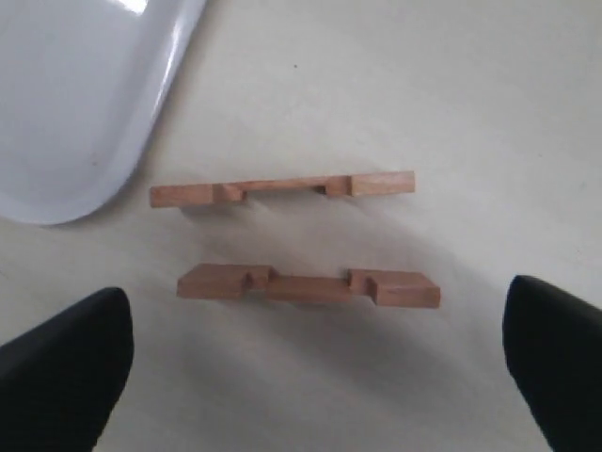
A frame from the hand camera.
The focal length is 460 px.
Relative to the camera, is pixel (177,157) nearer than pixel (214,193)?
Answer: No.
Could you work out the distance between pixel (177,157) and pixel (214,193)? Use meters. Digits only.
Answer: 0.030
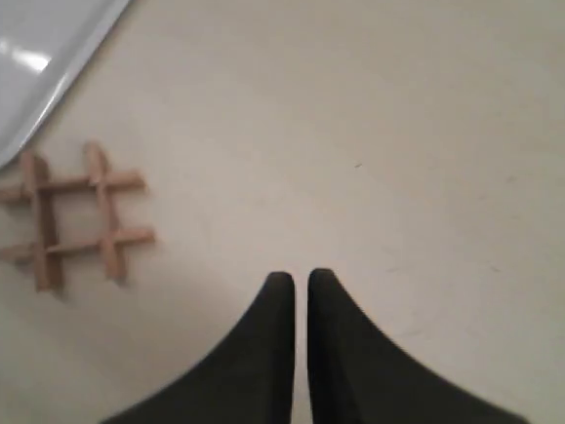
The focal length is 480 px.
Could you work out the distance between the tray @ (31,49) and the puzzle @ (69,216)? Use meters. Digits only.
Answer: 0.101
